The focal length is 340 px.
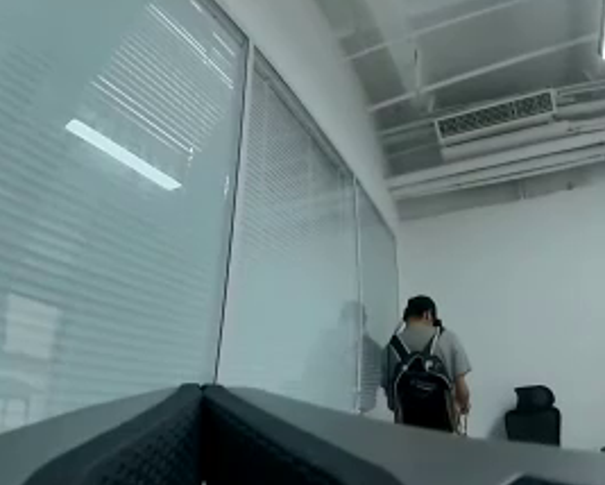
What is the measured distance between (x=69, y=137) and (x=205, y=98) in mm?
429

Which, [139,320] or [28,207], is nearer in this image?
[28,207]

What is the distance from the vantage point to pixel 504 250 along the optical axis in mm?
2584

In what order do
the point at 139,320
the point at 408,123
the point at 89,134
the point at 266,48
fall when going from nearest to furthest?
the point at 89,134 → the point at 139,320 → the point at 266,48 → the point at 408,123

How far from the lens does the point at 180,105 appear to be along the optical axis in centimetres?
72.7

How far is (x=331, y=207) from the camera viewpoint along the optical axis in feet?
4.997

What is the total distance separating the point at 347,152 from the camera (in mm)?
1849

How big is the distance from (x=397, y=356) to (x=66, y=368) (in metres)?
1.725

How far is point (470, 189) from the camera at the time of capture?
283.2 cm

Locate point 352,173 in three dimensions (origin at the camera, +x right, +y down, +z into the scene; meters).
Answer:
(0.275, -0.368, 1.878)

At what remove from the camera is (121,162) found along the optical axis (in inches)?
22.20

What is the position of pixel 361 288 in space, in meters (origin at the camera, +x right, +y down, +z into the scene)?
(0.297, 0.231, 1.769)

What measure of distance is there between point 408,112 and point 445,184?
2.090 feet

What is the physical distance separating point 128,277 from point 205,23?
0.773m

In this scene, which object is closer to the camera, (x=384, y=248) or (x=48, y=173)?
(x=48, y=173)

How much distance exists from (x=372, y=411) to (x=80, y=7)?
205.8cm

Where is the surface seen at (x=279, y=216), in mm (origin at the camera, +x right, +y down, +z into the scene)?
(-69, -82, 1087)

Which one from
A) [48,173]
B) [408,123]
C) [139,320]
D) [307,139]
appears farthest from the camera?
[408,123]

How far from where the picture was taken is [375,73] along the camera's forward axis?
95.70 inches

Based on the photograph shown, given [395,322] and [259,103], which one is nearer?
[259,103]

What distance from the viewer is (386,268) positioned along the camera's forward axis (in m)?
2.320

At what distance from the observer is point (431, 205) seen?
2.907 meters

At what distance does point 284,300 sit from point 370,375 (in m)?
0.994
